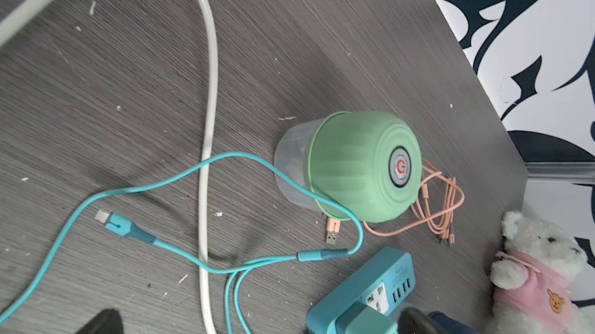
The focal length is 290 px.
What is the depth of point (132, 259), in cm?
21.5
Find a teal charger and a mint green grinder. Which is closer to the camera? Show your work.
Teal charger: pixel (354, 329), depth ~ 27.7 cm
Mint green grinder: pixel (351, 156), depth ~ 20.6 cm
Depths: 20.6 < 27.7
Closer: mint green grinder
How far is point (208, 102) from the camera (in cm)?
23.2
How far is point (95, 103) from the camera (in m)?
0.202
